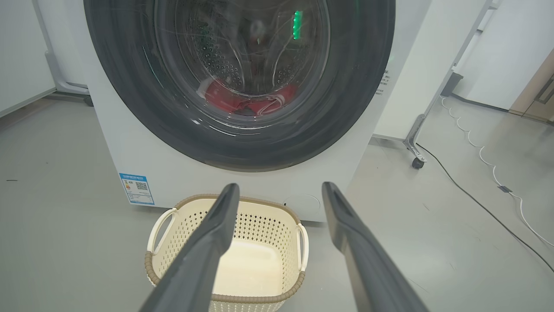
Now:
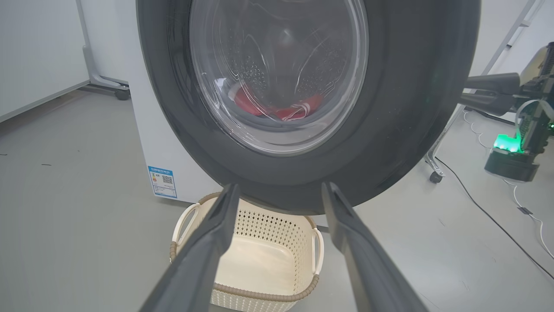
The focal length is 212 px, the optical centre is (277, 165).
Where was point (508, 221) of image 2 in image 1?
[489, 200]
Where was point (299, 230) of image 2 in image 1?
[284, 227]
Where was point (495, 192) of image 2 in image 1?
[475, 173]
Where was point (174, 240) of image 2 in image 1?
[149, 249]
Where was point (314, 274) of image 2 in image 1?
[300, 271]
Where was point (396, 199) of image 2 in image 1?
[381, 188]
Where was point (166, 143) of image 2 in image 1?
[135, 147]
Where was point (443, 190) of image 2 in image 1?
[425, 174]
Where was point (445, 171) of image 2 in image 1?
[426, 156]
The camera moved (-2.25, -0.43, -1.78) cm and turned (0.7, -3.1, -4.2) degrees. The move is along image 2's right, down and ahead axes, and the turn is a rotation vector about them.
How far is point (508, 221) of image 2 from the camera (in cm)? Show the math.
Same point in image 1: (489, 200)
Lens distortion: too large to triangulate
Depth by eye ≈ 94.1 cm
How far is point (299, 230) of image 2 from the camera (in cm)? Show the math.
Same point in image 1: (284, 227)
Lens distortion: small
With the camera's turn undone = (284, 227) rotated by (-0.7, 3.1, 4.2) degrees = (291, 231)
Shift in x = 291 − 299 = -8 px, too small to triangulate
Depth by eye ≈ 53.3 cm
